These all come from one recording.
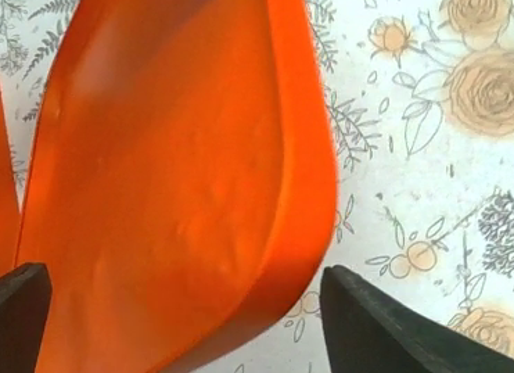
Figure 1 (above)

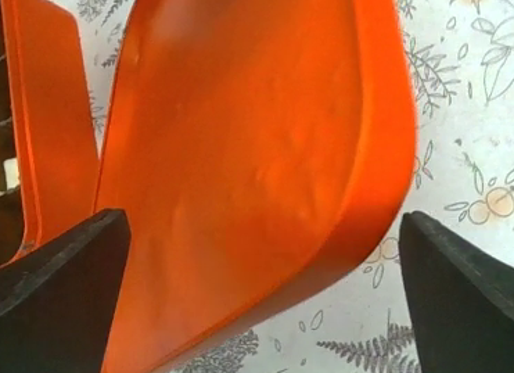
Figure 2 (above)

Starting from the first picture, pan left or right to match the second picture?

left

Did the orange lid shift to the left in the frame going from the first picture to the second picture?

no

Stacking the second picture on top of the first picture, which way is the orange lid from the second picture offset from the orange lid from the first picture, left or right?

right

